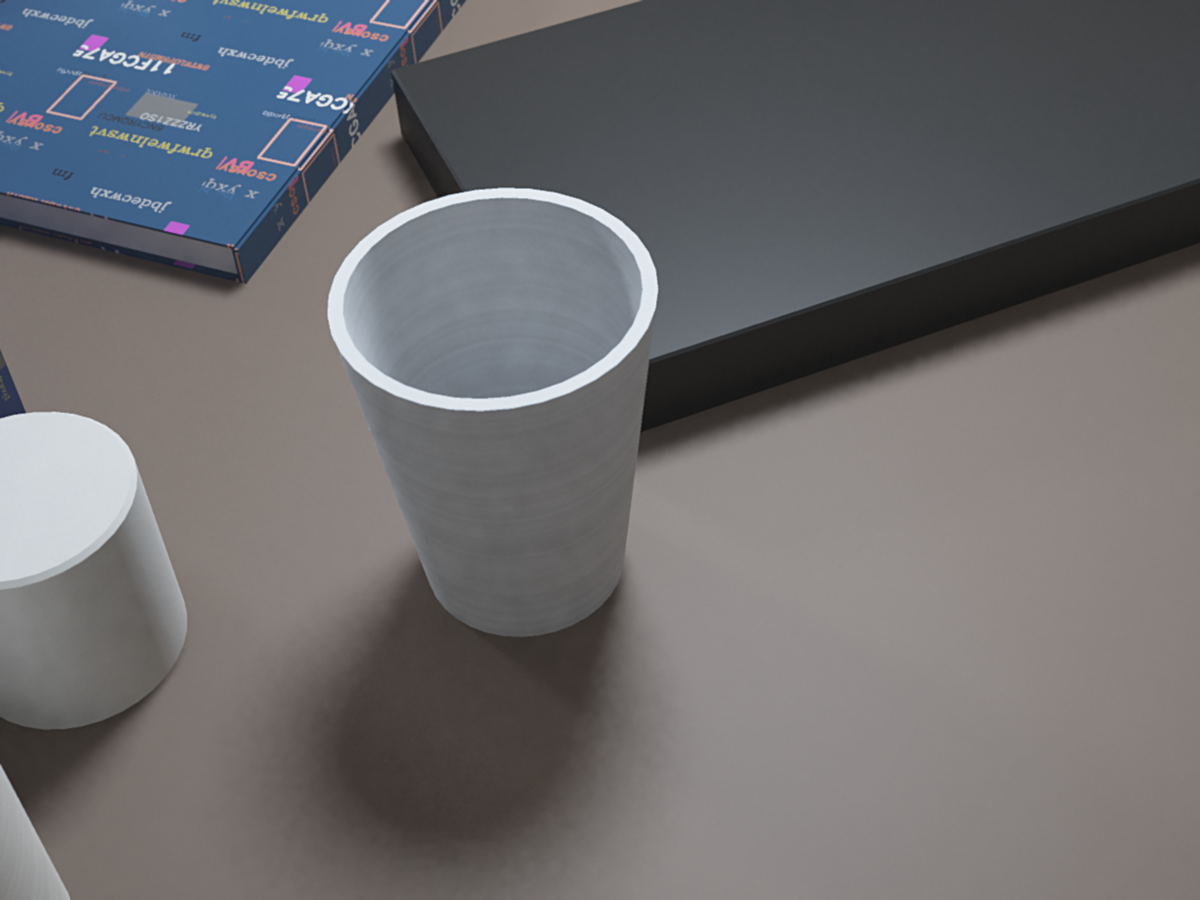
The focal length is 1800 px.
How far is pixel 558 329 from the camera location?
40.3cm

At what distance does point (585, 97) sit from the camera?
50.8 cm

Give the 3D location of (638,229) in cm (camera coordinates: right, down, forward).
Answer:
(1.0, -5.7, 46.7)

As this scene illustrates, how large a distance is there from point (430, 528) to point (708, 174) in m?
0.149

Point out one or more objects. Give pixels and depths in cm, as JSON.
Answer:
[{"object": "cup", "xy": [500, 329], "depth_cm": 40.6}]

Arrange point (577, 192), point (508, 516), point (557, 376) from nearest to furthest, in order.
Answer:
point (508, 516) → point (557, 376) → point (577, 192)

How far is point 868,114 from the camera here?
0.496 m

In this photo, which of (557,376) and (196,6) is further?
(196,6)

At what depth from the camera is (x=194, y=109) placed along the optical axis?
531 millimetres

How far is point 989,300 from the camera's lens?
0.468 meters

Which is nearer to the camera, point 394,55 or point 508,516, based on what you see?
point 508,516

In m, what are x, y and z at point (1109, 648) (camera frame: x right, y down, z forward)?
(0.113, 0.044, 0.398)

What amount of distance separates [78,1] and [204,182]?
111 mm

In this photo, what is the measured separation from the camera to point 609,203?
0.475 metres

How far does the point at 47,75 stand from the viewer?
54.7 centimetres

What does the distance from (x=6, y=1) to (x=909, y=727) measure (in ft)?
1.245

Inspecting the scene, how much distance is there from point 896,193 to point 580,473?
152 millimetres

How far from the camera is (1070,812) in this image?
0.370 m
